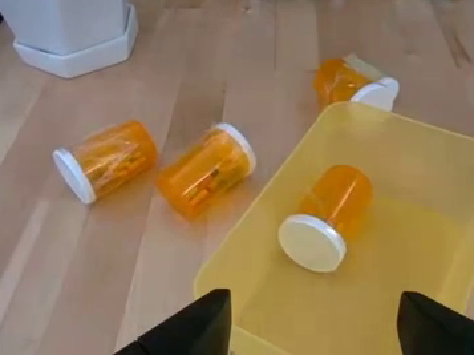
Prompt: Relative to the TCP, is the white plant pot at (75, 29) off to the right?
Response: no

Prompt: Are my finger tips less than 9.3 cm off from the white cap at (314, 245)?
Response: no

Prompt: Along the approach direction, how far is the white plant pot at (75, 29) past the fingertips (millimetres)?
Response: 365 mm more.

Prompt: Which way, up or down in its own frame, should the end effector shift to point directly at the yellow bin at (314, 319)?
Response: It's down.

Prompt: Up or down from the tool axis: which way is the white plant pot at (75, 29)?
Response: Shift up.

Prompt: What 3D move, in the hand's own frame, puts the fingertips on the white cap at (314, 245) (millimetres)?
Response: Move the gripper 13 mm to the right, 44 mm down and 164 mm forward.

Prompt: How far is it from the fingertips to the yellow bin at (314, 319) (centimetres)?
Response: The yellow bin at (314, 319) is 17.2 cm away.

